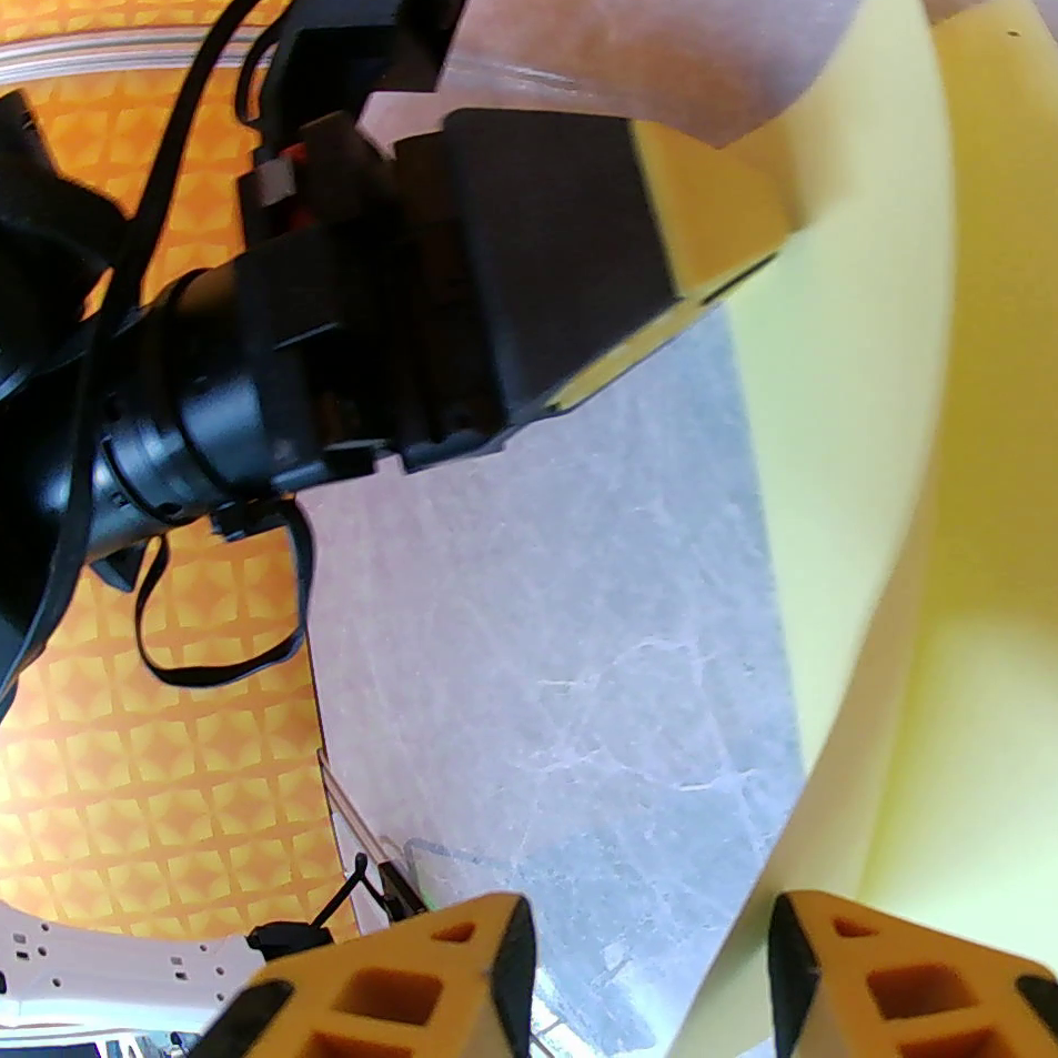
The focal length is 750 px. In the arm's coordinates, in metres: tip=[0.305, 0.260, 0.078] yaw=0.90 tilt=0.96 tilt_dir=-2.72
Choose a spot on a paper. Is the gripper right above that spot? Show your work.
Paper: at (1048, 807)
Spot straight below the gripper: (945, 749)
Offset right in the picture: about 0.026 m
Offset up in the picture: about -0.007 m
Picture right, in the arm's axes = (cos(yaw), sin(yaw)) = (cos(0.90), sin(0.90)) = (0.622, 0.783)
Picture up, in the arm's axes = (-sin(yaw), cos(yaw)) = (-0.783, 0.622)
Move = offset right * picture right + offset up * picture up = 0.026 * (0.622, 0.783) + (-0.007) * (-0.783, 0.622) = (0.022, 0.016) m
New position = tip + move = (0.305, 0.260) + (0.022, 0.016) = (0.327, 0.276) m
Distance to move = sqrt(0.022^2 + 0.016^2) = 0.027 m
Lined up (within 0.02 m)? 0.027 >= 0.02, so no
